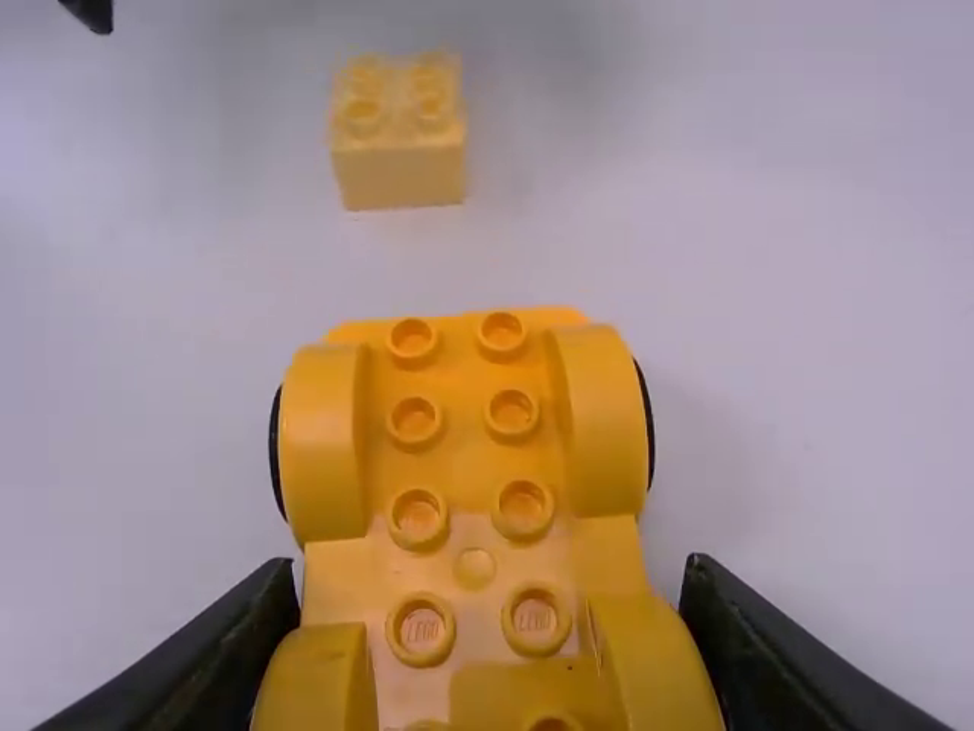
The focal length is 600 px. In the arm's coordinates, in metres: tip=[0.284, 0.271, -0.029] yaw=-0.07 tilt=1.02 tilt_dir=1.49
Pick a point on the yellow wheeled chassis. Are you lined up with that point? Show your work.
Yellow wheeled chassis: at (466, 503)
Going straight down, the gripper lands at: (493, 591)
Error right in the image ~ -0.004 m
Error up in the image ~ 0.009 m
Image right, in the arm's axes = (cos(yaw), sin(yaw)) = (cos(-0.07), sin(-0.07)) = (0.998, -0.070)
Image up, in the arm's axes = (-sin(yaw), cos(yaw)) = (0.070, 0.998)
Move = error right * image right + error up * image up = -0.004 * (0.998, -0.070) + 0.009 * (0.070, 0.998) = (-0.003, 0.009) m
Target = tip + move = (0.284, 0.271) + (-0.003, 0.009) = (0.281, 0.280) m
Distance to move = sqrt((-0.003)**2 + 0.009**2) = 0.009 m
Lined up (within 0.02 m)? 0.009 < 0.02, so yes
